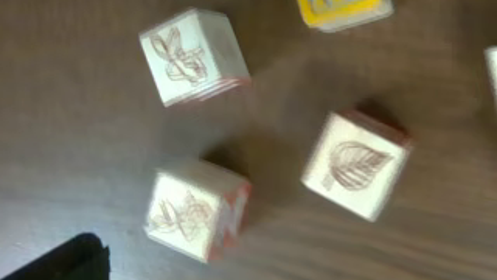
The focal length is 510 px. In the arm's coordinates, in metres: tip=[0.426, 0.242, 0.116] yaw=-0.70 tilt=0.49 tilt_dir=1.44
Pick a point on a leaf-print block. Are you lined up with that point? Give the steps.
Leaf-print block: at (362, 148)
Going straight down, the gripper lands at: (390, 168)
Offset right in the image ≈ -0.011 m
Offset up in the image ≈ 0.007 m
Image right, in the arm's axes = (cos(yaw), sin(yaw)) = (cos(-0.70), sin(-0.70)) = (0.765, -0.644)
Image up, in the arm's axes = (-sin(yaw), cos(yaw)) = (0.644, 0.765)
Move = offset right · image right + offset up · image up = -0.011 · (0.765, -0.644) + 0.007 · (0.644, 0.765) = (-0.004, 0.012) m
Goal = tip + move = (0.426, 0.242) + (-0.004, 0.012) = (0.422, 0.254) m
Distance to move = √((-0.004)² + 0.012²) = 0.013 m
Lined up (within 0.02 m)? 0.013 < 0.02, so yes
